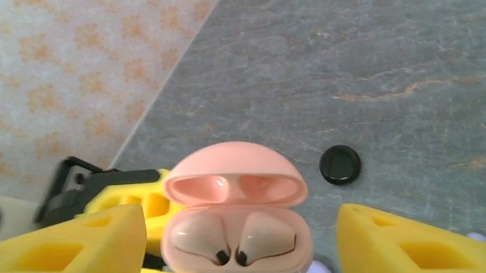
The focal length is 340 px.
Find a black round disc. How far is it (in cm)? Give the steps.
Location: (340, 166)
Opposite edges: (321, 174), (358, 156)
Span in the image = sqrt((358 - 321)**2 + (174 - 156)**2) = 41 px
Actual span ~ 4.9 cm
Distance from the camera = focal length * actual span / span in the image = 340 * 4.9 / 41 = 40.6 cm
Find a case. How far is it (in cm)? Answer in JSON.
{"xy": [236, 269], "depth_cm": 10.3}
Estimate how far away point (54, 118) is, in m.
0.653
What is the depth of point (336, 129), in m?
0.453
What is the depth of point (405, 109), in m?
0.416
